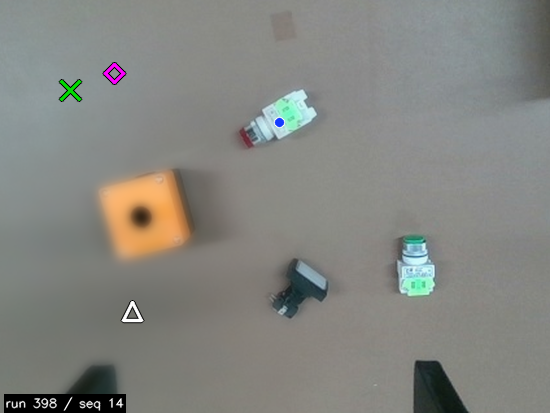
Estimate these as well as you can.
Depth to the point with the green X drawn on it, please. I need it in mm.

565 millimetres

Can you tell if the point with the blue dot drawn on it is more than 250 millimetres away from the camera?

Yes

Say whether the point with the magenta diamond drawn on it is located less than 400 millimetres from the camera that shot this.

No

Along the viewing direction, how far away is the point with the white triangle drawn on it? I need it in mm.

608 millimetres

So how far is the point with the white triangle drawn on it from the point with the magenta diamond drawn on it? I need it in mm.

275 millimetres

